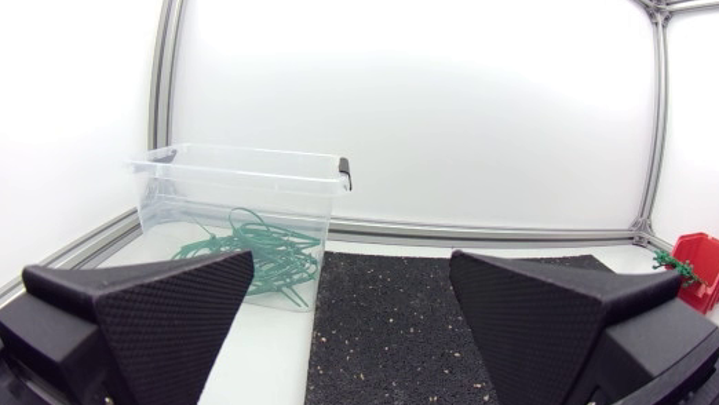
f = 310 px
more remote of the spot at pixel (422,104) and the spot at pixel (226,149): the spot at pixel (422,104)
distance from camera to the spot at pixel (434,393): 247mm
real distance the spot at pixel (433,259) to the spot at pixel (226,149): 395mm
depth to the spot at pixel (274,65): 548mm
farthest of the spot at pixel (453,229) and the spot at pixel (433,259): the spot at pixel (453,229)
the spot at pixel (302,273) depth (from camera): 358mm
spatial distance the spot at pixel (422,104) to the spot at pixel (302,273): 409mm
